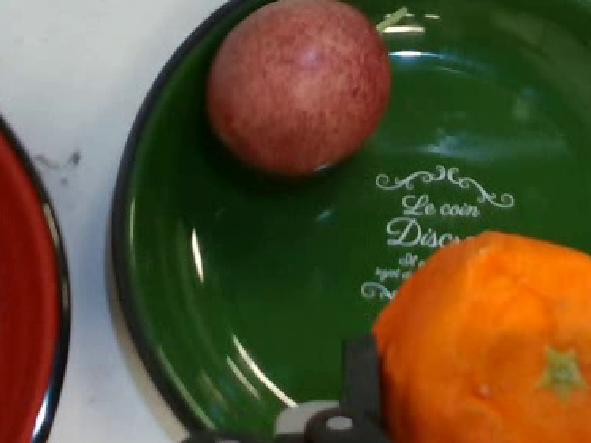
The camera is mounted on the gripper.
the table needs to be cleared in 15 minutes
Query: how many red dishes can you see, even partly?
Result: there is one red dish, partly in view.
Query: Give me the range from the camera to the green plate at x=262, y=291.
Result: ~34.7 centimeters.
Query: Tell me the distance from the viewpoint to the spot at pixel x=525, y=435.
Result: ~15.4 centimeters.
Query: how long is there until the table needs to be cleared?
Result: 15 minutes
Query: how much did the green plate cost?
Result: can't tell from the photo
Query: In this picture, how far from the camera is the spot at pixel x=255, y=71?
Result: ~31.9 centimeters.
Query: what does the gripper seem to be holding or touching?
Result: it looks like it's holding or touching an orange.
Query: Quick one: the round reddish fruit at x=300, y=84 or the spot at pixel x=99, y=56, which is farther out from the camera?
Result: The spot at pixel x=99, y=56.
